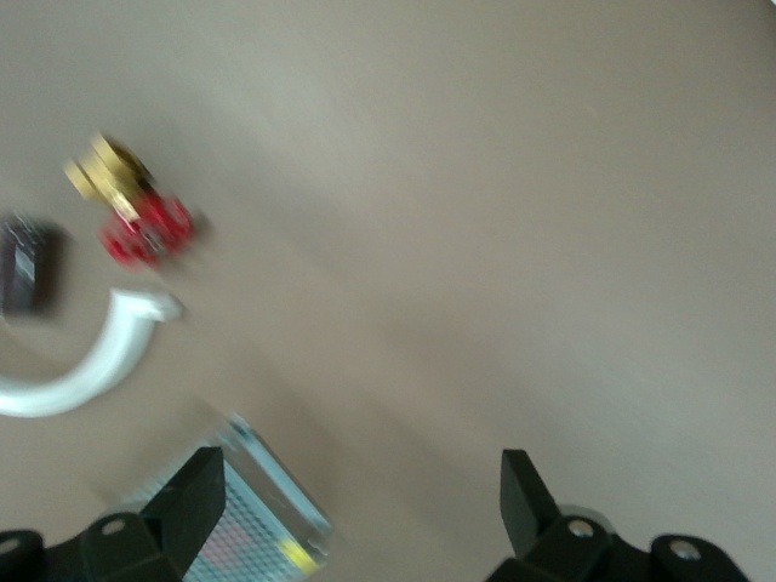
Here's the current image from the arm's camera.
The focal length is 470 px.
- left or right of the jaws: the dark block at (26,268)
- Left
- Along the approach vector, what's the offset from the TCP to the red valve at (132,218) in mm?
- 112mm
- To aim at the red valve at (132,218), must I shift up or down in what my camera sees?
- Up
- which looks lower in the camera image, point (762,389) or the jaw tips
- The jaw tips
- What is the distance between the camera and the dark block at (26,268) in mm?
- 295mm
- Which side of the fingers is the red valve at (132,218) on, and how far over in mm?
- Left: 139mm
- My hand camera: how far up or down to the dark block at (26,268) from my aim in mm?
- Up: 68mm
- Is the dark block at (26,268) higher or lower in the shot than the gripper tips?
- Higher
